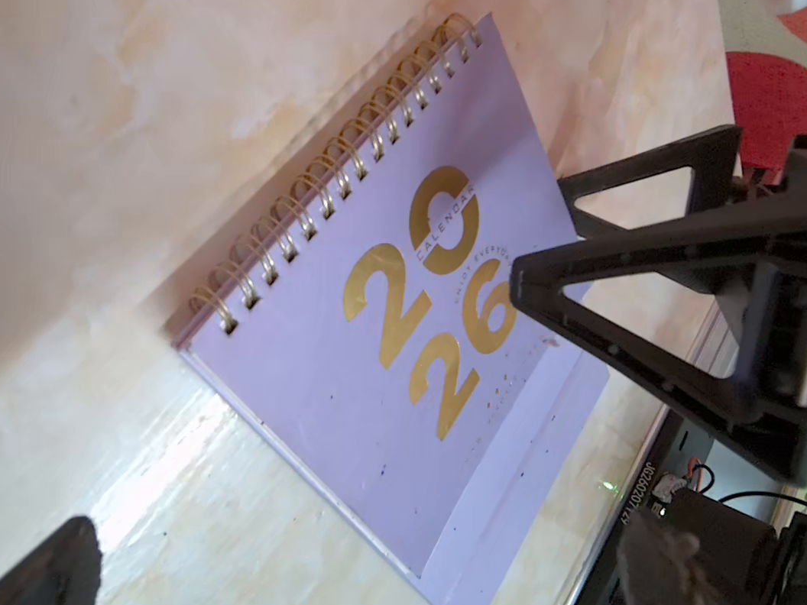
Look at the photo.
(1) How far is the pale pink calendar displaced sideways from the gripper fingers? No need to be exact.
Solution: right by 4 mm
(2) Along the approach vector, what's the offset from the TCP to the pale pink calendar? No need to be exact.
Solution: 83 mm
